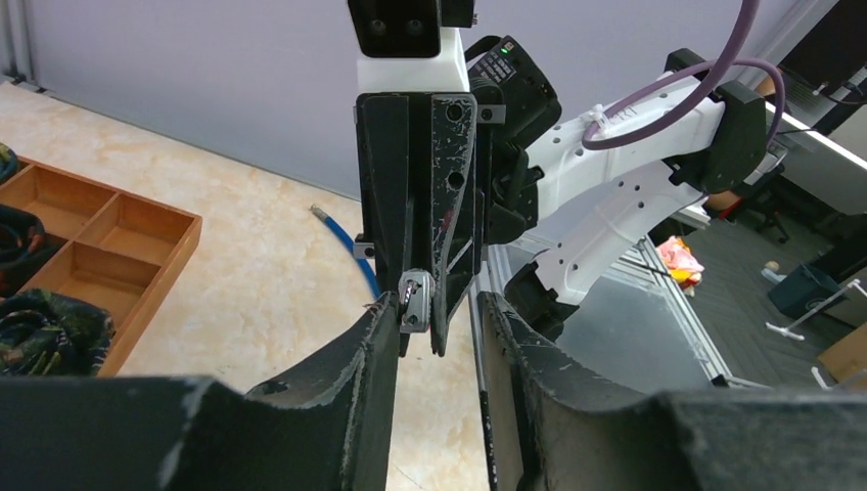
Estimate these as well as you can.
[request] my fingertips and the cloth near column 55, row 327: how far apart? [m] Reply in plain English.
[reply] Distance from the claw tips to the cloth near column 55, row 327 is estimated at 0.36 meters.
